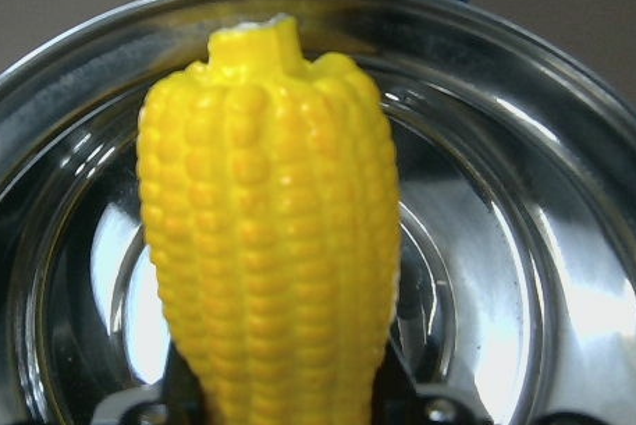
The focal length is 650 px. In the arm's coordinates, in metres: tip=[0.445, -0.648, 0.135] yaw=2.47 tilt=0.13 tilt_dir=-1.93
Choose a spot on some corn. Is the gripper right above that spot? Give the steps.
Corn: at (269, 169)
Going straight down, the gripper lands at: (277, 359)
Error right in the image ≈ -0.002 m
Error up in the image ≈ 0.049 m
Image right, in the arm's axes = (cos(yaw), sin(yaw)) = (cos(2.47), sin(2.47)) = (-0.783, 0.622)
Image up, in the arm's axes = (-sin(yaw), cos(yaw)) = (-0.622, -0.783)
Move = error right × image right + error up × image up = -0.002 × (-0.783, 0.622) + 0.049 × (-0.622, -0.783) = (-0.029, -0.040) m
Target = tip + move = (0.445, -0.648) + (-0.029, -0.040) = (0.416, -0.688) m
Length of the move = √((-0.029)² + (-0.040)²) = 0.049 m
Lined up (within 0.02 m)? 0.049 ≥ 0.02, so no
